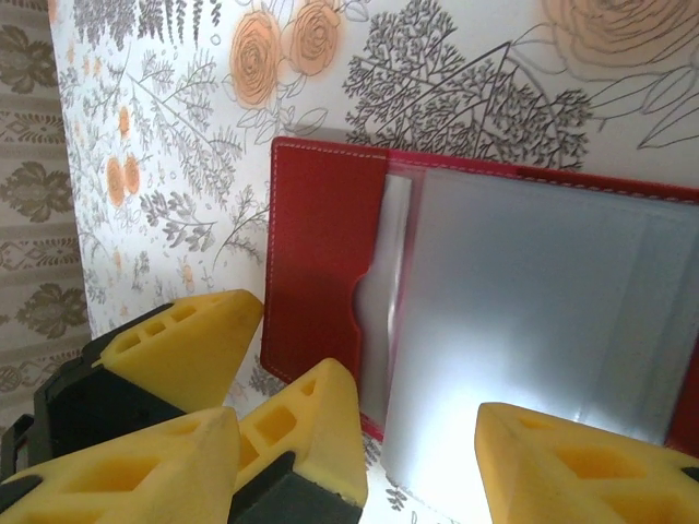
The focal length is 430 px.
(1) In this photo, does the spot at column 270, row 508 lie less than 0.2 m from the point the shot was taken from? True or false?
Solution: True.
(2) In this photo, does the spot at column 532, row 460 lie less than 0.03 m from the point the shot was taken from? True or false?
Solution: False.
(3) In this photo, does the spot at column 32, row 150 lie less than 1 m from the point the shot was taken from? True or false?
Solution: True.
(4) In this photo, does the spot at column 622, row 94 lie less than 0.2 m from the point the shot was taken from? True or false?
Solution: True.
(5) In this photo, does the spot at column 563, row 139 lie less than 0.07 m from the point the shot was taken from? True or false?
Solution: False.
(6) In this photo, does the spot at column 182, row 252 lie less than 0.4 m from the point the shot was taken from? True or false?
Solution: True.
